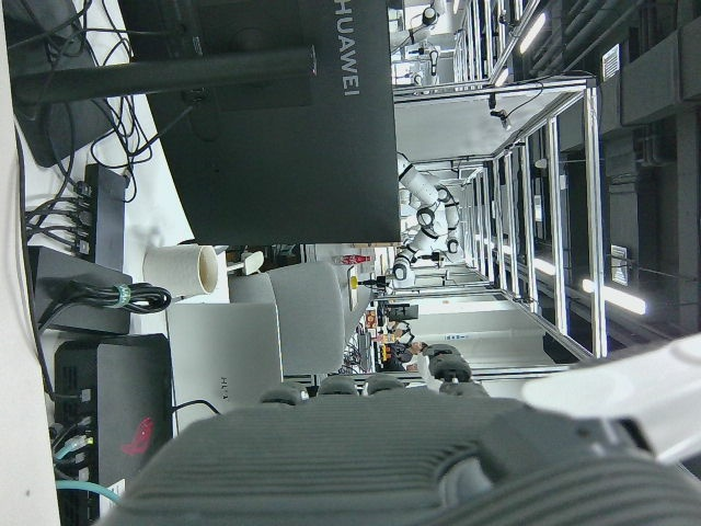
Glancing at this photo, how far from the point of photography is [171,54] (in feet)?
2.15

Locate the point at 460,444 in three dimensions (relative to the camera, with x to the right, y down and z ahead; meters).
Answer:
(0.020, 0.033, 0.094)

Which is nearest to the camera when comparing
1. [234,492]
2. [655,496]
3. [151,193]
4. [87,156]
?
[655,496]

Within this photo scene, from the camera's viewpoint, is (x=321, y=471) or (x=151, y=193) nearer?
(x=321, y=471)

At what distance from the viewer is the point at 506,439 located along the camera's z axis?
8.3cm

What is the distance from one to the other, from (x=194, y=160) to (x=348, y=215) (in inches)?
9.37

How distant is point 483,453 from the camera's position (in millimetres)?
83

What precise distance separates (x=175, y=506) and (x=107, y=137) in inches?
30.48

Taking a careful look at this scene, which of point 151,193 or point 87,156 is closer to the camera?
point 87,156

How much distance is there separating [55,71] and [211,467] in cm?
63.1

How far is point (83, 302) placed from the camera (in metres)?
0.59

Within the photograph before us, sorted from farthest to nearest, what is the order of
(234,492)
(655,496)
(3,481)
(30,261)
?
1. (30,261)
2. (3,481)
3. (234,492)
4. (655,496)

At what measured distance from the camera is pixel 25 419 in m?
0.46

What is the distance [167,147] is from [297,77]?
24.1cm

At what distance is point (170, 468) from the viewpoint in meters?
0.10

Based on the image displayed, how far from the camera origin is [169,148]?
29.02 inches

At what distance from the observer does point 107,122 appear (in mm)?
744

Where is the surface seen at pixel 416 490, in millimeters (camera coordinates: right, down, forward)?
(10, 36, 82)

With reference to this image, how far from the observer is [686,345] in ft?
0.37

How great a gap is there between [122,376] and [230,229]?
276 millimetres

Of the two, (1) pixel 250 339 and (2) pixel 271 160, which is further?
(1) pixel 250 339

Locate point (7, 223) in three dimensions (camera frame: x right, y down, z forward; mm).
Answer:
(-337, -43, 494)

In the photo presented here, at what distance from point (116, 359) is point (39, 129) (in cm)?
29.4
